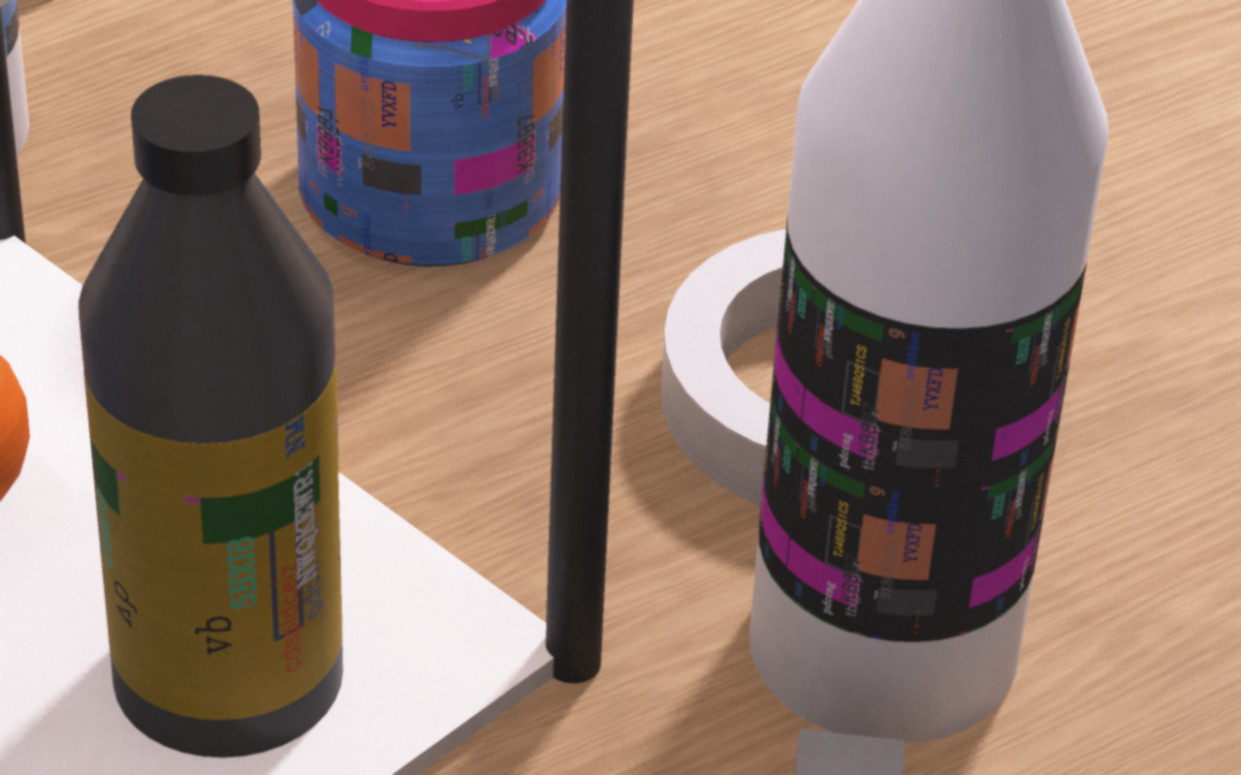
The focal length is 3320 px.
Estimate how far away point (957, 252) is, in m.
0.790
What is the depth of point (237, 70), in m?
1.123
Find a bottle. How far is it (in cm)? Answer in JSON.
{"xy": [213, 438], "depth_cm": 80.4}
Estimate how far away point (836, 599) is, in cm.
87.5
